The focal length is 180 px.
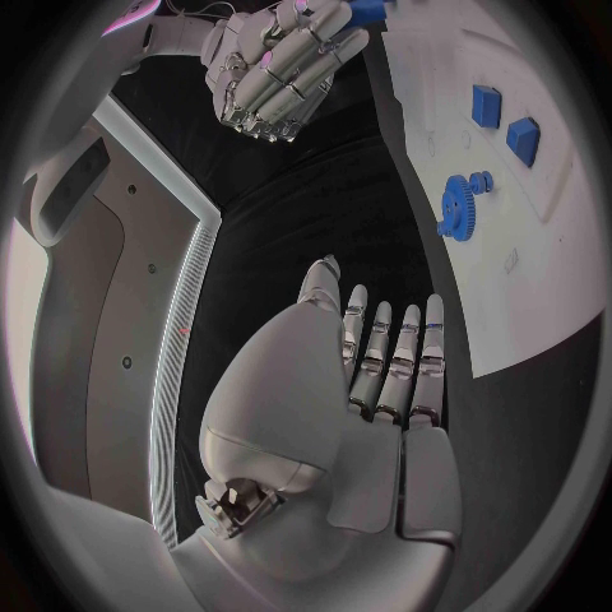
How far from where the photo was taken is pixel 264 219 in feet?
3.688

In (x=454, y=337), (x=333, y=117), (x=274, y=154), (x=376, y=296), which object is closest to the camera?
(x=454, y=337)

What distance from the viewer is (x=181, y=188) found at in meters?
1.193

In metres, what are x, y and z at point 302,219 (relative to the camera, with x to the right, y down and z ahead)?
(-0.024, -0.381, 0.909)

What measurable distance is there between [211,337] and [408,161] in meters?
1.238

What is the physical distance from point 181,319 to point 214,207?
0.996 metres

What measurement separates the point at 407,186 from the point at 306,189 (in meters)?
0.798

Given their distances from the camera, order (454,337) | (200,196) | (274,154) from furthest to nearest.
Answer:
(200,196), (274,154), (454,337)

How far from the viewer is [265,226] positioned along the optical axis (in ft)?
3.578

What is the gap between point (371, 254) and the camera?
2.095 ft

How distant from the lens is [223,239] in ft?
4.648

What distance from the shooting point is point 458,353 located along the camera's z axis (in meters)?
0.174

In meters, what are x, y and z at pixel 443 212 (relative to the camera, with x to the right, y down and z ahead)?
(0.131, -0.072, 0.127)

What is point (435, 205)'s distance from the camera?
17.3 cm

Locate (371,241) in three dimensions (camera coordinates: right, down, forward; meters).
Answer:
(0.261, -0.210, 0.654)

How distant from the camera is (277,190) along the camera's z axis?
3.812 feet

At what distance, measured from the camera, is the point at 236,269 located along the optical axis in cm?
112.9

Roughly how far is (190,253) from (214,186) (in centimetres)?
56.3

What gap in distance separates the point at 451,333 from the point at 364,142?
3.548 ft

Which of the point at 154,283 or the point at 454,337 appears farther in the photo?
the point at 154,283

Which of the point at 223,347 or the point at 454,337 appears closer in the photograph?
the point at 454,337

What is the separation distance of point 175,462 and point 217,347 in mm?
917

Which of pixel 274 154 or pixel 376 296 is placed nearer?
pixel 376 296
